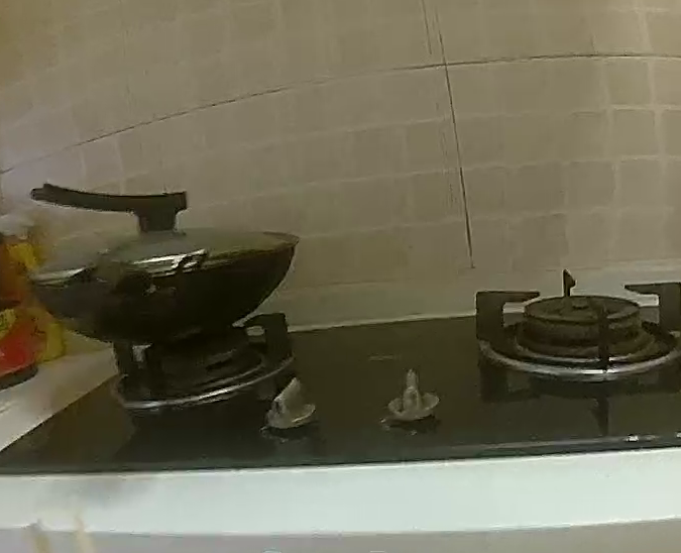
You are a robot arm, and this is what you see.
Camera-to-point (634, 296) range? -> 82 centimeters
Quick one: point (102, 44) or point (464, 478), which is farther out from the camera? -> point (102, 44)
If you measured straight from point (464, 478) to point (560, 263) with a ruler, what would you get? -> 55 centimeters
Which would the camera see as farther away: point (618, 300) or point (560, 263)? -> point (560, 263)
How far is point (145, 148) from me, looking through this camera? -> 95 centimeters
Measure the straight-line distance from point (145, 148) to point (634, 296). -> 77 centimeters
